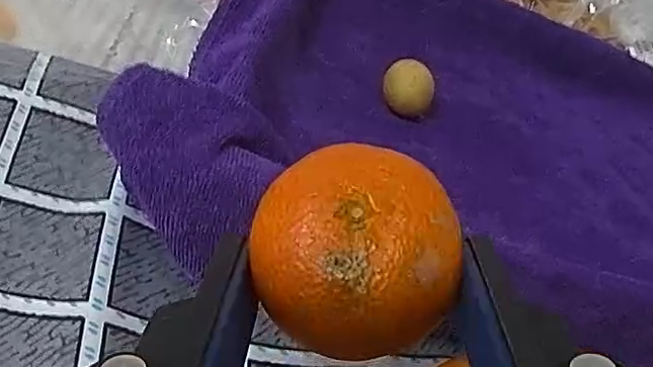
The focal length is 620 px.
Okay, the purple terry cloth versus the large orange at x=356, y=233: which one's closer to the camera? Answer in JSON.

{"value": "large orange"}

Judging by the image, how wide do you think the large orange at x=356, y=233 is? [centimetres] Roughly is fine. Answer in JSON.

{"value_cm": 4}

Please compute the straight-line distance between the small yellow-green fruit at x=407, y=82 and the large orange at x=356, y=233. [centimetres] Roughly is fine. Answer in JSON.

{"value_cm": 17}

